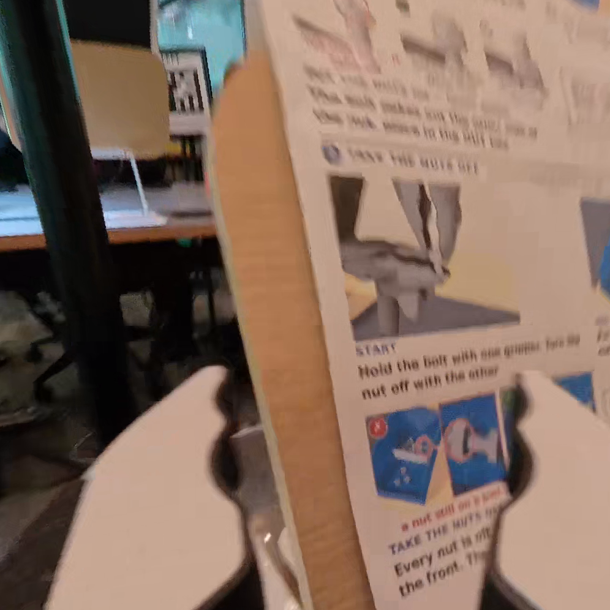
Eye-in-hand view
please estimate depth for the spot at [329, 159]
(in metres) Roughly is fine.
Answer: It's 0.17 metres away.
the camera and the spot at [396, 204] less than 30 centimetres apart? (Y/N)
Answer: Y
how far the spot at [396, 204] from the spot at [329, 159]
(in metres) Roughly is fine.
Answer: Just about 0.03 metres.
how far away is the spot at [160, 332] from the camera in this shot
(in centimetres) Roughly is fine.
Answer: Roughly 185 centimetres from the viewpoint.
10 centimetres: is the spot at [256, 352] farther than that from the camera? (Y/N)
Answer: Y
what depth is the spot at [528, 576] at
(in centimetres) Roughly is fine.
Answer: Estimated at 6 centimetres.
